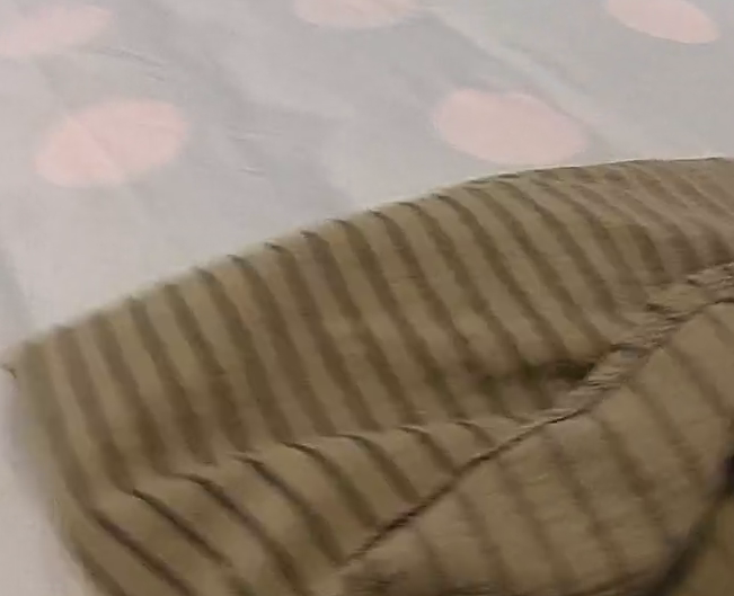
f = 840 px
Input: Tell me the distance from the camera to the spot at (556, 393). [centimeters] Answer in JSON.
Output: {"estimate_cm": 23.0}
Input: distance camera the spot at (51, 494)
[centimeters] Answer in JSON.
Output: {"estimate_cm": 23.7}
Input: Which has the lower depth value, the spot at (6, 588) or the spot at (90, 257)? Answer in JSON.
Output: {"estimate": "spot at (6, 588)"}
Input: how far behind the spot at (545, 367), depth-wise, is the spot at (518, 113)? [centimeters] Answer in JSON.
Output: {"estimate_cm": 15.4}
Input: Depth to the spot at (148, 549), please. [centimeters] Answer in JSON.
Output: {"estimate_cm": 19.8}
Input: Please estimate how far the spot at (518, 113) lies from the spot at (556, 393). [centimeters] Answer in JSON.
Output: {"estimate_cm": 19.5}
